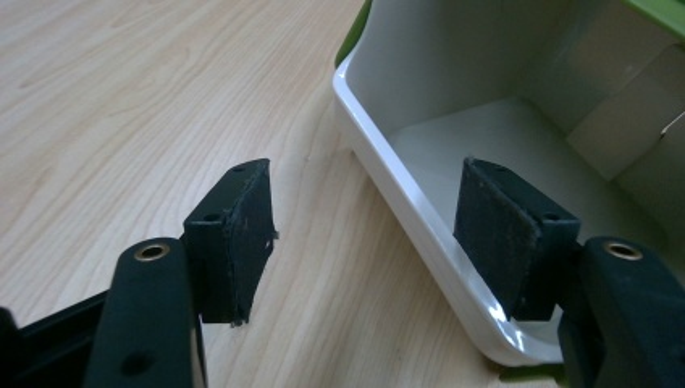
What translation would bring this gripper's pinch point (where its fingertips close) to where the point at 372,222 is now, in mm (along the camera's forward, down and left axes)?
(78, 13, -6)

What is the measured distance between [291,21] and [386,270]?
0.221 m

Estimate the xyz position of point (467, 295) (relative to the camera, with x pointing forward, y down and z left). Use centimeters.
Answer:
(10.3, 3.0, -3.7)

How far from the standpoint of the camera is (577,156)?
0.220m

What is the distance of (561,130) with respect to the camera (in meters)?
0.228

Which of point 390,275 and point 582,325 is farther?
point 390,275

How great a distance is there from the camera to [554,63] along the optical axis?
0.720 ft

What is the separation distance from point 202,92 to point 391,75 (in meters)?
0.127

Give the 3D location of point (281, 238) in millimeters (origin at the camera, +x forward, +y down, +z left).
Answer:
(180, 23, 31)

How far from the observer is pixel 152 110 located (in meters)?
0.220

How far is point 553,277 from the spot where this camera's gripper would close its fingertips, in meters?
0.053

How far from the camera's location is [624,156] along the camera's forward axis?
0.201 m

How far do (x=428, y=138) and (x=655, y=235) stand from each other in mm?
135

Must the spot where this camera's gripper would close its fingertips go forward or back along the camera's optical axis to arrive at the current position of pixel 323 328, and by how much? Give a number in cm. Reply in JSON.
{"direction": "forward", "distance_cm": 4.5}

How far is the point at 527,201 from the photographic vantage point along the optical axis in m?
0.080

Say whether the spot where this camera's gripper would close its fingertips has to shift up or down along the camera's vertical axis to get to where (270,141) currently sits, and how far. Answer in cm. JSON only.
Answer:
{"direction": "up", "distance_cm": 3.4}

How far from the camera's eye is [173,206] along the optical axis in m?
0.184

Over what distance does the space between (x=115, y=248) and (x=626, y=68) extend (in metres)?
0.281

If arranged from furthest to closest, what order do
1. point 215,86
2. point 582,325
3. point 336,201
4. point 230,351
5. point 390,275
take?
point 215,86, point 336,201, point 390,275, point 230,351, point 582,325

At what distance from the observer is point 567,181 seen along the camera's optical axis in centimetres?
20.8

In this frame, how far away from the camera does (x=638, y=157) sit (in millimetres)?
195

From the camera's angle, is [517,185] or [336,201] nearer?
[517,185]

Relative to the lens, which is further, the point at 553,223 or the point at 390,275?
the point at 390,275

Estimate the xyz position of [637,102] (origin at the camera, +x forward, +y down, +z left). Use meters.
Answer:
(0.189, -0.050, -0.160)

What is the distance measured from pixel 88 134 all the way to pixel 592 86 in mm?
299

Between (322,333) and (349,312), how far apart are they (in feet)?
0.051

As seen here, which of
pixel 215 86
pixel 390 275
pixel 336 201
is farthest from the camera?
pixel 215 86
